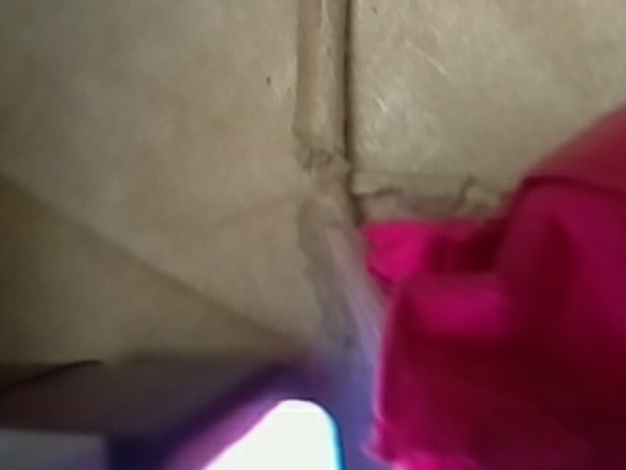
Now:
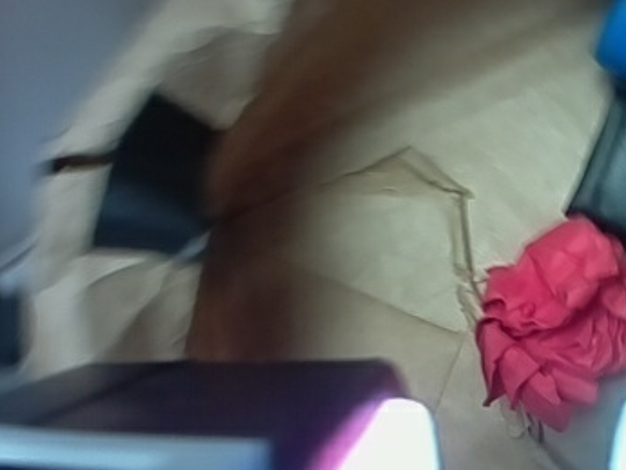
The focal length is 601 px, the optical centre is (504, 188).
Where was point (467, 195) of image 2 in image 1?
out of view
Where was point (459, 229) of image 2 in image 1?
[327, 27]
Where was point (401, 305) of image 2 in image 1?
[124, 235]
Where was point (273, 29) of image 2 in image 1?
out of view
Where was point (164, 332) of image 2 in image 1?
out of view
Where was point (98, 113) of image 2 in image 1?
out of view
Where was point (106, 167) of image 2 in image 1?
out of view
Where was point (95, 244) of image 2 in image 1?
out of view
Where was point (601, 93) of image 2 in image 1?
out of view
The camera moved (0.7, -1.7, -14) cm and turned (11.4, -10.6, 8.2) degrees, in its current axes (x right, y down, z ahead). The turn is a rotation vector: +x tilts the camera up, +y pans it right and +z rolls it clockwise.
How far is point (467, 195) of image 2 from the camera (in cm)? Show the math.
In image 1: out of view, so can't triangulate
Estimated depth ~ 21.5 cm
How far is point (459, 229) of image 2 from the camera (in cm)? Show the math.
In image 1: (327, 27)
Lens distortion: small
Corrected for the turn = (327, 27) rotated by (-11.4, 10.6, -8.2) degrees = (435, 171)
Disparity in y = 171 - 229 = -58 px
Pixels from centre = 171 - 188 = -17 px
Depth = (focal length * move down - pixels from centre * move ahead) / disparity = (601 * (-1.7) - (-17) * (-14)) / (-58) = (-1021.7 - 238) / (-58) = -1259.7 / (-58) = 21.7 cm
